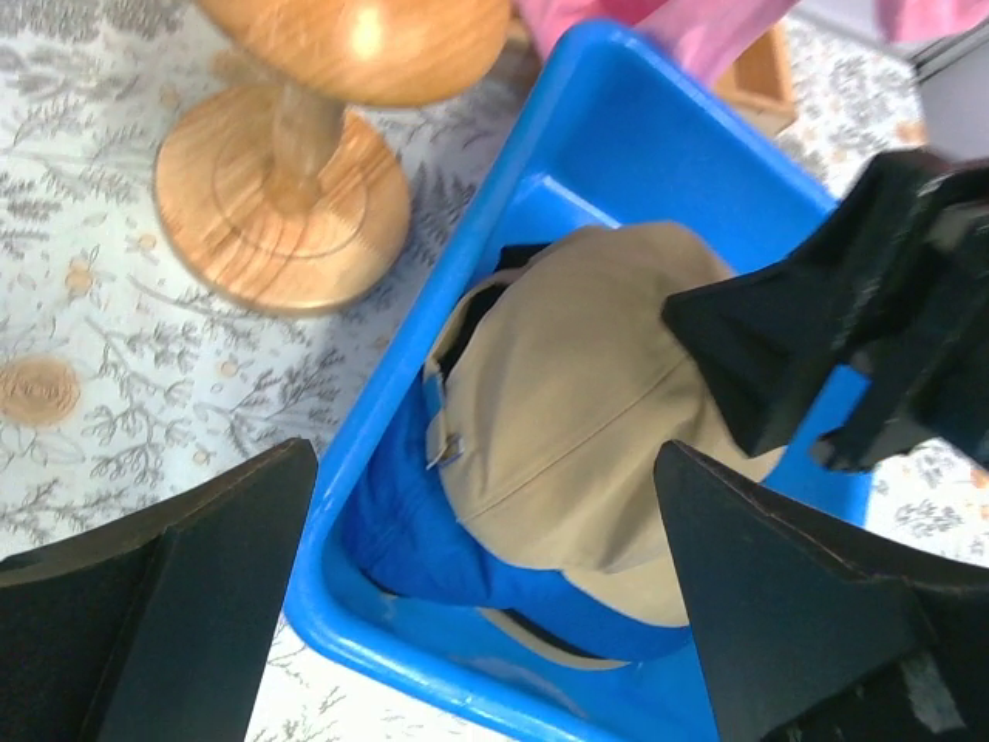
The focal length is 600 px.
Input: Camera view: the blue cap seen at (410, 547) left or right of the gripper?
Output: Left
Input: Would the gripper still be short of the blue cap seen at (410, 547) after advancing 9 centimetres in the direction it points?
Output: No
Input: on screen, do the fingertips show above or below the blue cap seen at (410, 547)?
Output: Above
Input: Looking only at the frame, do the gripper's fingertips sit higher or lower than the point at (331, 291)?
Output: Lower
